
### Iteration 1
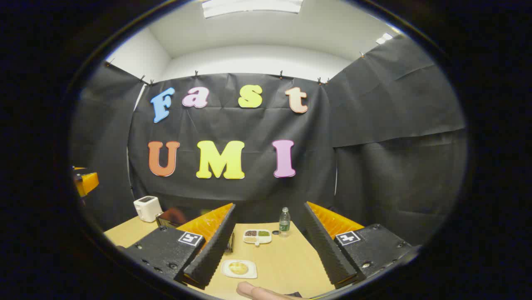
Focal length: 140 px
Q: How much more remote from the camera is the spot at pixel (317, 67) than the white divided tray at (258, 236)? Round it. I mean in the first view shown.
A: About 55 cm.
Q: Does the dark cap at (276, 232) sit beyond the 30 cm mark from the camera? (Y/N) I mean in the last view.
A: Y.

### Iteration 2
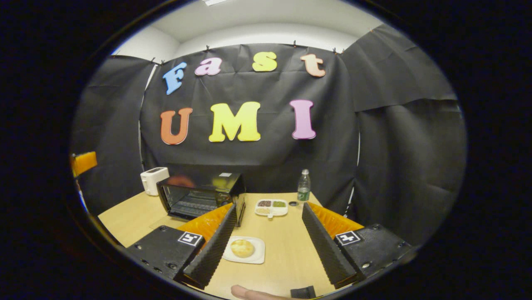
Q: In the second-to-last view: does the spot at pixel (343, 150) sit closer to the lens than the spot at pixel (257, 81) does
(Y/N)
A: Y.
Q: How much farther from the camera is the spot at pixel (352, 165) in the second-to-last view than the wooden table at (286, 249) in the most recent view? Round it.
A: 46 cm.
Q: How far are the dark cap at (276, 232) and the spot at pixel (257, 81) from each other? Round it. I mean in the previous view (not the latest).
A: About 135 cm.
